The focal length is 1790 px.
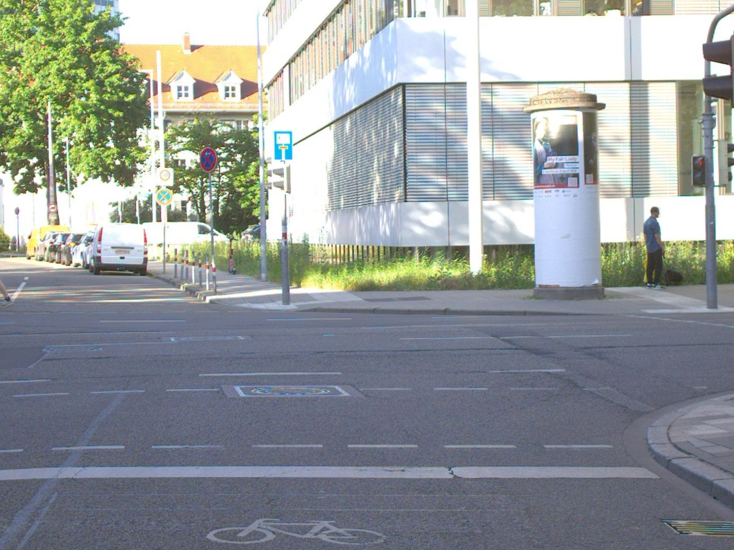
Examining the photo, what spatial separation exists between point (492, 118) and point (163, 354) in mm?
22566

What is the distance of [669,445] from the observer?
13.2 metres

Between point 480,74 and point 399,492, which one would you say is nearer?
point 399,492

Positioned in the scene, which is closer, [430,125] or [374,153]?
[430,125]

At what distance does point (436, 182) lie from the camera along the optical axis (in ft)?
154

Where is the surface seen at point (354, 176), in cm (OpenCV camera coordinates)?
(-43, -338, 6194)

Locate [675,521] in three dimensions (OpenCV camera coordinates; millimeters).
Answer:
(1691, 1345, 9873)

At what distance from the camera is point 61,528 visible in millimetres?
9338

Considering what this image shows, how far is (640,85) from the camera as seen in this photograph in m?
47.7

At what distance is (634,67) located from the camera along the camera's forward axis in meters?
47.5

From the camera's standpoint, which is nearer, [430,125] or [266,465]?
[266,465]

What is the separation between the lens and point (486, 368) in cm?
1926

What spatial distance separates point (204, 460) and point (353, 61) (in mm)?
50707

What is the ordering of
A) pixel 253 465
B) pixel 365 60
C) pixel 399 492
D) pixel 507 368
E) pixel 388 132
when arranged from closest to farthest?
pixel 399 492 < pixel 253 465 < pixel 507 368 < pixel 388 132 < pixel 365 60

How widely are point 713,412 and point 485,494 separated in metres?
4.92

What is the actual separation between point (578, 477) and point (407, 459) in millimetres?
1328

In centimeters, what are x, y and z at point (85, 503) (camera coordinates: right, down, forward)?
(-160, 129, 1018)

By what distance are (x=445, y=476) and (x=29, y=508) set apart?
2783 millimetres

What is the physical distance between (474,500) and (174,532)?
6.89 ft

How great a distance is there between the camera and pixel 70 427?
46.0ft

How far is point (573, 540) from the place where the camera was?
923 cm

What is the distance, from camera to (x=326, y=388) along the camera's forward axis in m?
17.1

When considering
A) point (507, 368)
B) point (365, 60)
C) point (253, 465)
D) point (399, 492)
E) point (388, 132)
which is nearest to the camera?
point (399, 492)
